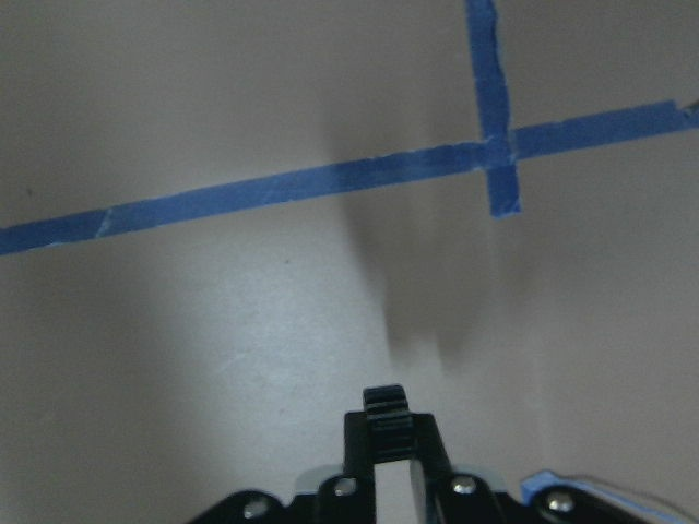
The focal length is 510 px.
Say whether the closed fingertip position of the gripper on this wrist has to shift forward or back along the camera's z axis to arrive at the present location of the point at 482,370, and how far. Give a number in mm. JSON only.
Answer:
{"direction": "forward", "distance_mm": 25}

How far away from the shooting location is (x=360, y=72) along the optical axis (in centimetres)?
16.1

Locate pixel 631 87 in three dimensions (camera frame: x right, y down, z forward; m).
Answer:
(0.086, -0.054, 0.156)

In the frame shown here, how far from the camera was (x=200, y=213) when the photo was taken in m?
0.18

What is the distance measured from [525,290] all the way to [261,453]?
12.0 centimetres

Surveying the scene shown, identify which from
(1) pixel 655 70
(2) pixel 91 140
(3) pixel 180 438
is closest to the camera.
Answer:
(1) pixel 655 70

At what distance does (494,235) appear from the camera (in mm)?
172

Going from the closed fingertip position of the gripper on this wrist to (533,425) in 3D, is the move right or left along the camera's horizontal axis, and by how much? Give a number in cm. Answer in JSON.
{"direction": "right", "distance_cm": 5.6}

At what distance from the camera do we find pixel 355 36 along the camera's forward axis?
0.520 feet

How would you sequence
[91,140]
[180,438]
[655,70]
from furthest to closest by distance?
1. [180,438]
2. [91,140]
3. [655,70]

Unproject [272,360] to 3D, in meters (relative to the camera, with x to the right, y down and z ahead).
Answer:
(-0.030, 0.037, 0.191)

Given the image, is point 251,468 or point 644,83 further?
point 251,468

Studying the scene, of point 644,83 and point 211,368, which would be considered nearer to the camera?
point 644,83

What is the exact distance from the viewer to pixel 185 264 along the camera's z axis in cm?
18.4

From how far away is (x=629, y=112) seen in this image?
15.8 centimetres

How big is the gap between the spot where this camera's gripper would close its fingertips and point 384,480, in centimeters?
5.0

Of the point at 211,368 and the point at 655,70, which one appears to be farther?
the point at 211,368

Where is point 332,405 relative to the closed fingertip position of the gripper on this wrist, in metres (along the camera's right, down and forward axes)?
(-0.019, -0.003, 0.034)

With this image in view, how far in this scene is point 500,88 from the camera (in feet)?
0.52

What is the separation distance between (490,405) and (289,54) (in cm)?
14.2

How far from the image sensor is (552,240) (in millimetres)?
170

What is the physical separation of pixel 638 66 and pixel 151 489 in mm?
238

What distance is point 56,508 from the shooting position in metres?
0.22

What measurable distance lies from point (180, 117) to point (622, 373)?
17.7cm

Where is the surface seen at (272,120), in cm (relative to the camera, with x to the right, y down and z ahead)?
(-2.6, -4.7, 16.8)

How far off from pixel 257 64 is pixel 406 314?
0.10 meters
